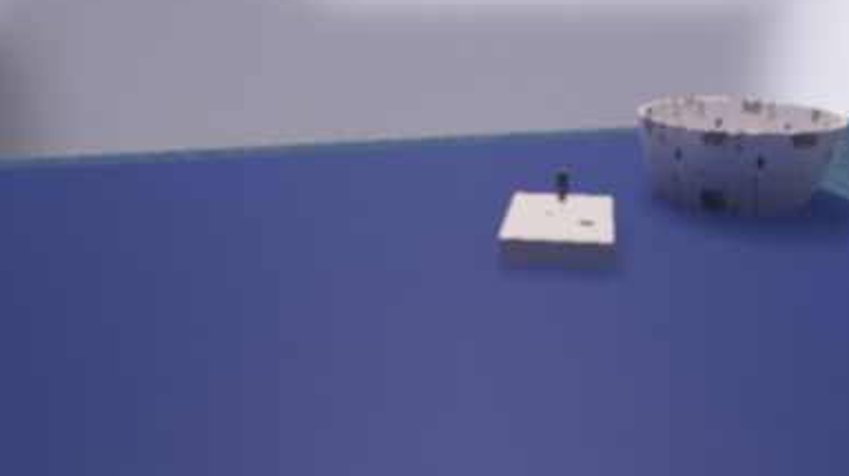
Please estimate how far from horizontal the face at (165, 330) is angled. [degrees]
0
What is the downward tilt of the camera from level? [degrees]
19
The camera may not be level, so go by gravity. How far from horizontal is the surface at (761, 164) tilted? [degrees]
77
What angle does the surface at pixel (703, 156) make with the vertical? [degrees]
11
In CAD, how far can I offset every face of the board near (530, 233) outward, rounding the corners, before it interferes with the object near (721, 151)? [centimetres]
5.7
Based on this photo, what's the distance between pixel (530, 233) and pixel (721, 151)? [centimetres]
15.6
